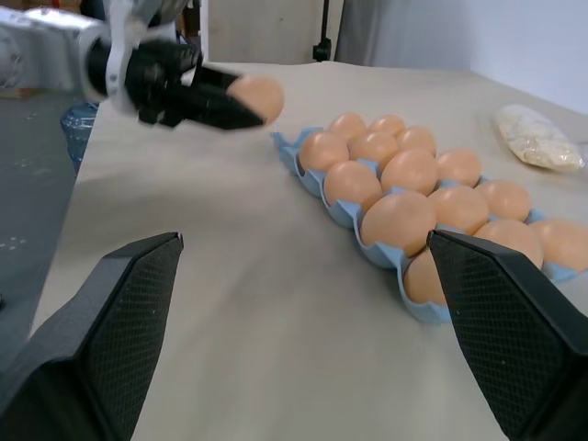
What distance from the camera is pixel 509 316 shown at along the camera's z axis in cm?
6.9

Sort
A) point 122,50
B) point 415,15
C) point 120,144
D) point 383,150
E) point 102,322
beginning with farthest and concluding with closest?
point 415,15
point 120,144
point 383,150
point 122,50
point 102,322

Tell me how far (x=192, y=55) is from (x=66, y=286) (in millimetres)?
182

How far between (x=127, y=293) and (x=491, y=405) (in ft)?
0.253

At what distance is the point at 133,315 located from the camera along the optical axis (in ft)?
0.234

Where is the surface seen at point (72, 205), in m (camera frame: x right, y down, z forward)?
(-0.166, -0.010, 0.275)

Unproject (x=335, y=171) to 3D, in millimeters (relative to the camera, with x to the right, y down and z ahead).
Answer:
(32, -34, 258)

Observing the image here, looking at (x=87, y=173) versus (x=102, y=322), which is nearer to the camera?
(x=102, y=322)

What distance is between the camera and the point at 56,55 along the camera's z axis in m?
0.251

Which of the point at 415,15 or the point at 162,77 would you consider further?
the point at 415,15

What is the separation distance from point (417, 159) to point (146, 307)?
0.244m

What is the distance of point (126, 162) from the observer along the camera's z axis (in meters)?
0.338

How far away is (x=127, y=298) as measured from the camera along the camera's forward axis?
69 millimetres

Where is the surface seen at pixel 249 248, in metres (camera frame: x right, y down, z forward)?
(-0.028, 0.020, 0.253)

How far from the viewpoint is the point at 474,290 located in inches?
3.18

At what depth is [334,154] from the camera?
287 millimetres

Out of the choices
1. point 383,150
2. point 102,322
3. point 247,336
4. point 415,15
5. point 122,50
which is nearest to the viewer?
point 102,322

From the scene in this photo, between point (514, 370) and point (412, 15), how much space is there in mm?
1167

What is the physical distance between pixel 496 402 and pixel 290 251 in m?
0.188

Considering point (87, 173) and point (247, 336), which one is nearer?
point (247, 336)

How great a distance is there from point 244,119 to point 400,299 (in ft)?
0.524

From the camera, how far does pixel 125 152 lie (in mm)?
353

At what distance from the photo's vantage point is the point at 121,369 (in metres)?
0.066
